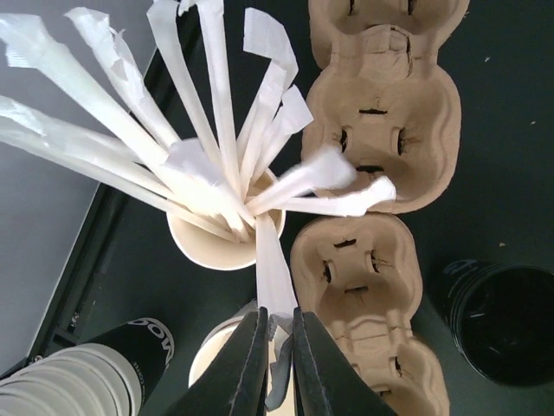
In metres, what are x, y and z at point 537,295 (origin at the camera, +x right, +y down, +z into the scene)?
(0.204, 0.066, 0.264)

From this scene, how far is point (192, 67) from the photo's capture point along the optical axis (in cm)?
36.2

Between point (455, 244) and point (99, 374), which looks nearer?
point (99, 374)

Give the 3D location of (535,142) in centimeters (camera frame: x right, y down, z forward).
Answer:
(25.1, -6.6, 32.7)

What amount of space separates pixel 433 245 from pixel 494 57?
194mm

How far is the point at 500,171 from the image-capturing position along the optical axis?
33.0cm

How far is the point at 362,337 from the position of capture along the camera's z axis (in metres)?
0.289

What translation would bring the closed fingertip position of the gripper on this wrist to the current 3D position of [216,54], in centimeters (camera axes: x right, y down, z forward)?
(-2.8, -10.3, 5.6)

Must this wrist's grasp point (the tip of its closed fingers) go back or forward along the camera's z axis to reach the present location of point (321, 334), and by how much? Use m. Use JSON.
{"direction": "back", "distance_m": 0.021}

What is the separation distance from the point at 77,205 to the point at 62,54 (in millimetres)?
315

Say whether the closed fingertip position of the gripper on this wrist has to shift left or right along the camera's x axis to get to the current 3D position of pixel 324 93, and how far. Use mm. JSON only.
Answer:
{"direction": "right", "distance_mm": 32}

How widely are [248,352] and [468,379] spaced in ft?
1.195

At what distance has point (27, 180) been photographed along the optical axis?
0.318 m

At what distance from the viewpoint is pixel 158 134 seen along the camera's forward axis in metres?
0.172

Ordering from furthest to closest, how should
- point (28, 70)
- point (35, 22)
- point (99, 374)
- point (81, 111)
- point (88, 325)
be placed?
point (88, 325) → point (81, 111) → point (28, 70) → point (99, 374) → point (35, 22)

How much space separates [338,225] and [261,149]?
12.4cm

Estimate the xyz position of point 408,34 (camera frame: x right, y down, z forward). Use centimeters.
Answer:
(8.8, -11.9, 22.8)

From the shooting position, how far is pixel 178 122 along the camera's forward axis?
1.222 feet

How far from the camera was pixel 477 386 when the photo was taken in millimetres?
337

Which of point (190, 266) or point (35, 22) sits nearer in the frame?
point (35, 22)

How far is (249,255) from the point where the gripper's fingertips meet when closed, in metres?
0.162

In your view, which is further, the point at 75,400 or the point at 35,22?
the point at 75,400

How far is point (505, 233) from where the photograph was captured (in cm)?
33.1

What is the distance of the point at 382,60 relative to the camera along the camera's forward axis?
226mm

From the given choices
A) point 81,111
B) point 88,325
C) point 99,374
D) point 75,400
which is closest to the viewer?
point 75,400

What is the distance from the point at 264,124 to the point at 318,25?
0.361 feet

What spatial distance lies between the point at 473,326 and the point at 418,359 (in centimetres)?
6.6
